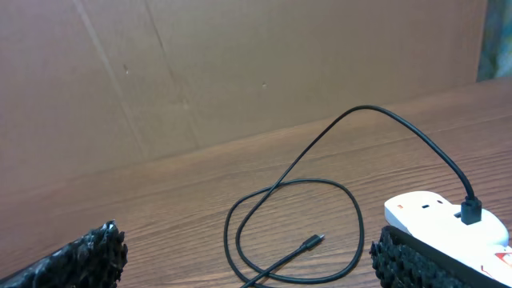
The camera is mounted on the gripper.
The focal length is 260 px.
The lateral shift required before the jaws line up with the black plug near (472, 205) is 175 millimetres right.
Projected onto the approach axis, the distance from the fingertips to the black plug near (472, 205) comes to 97 millimetres.
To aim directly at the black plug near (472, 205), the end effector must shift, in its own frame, down.
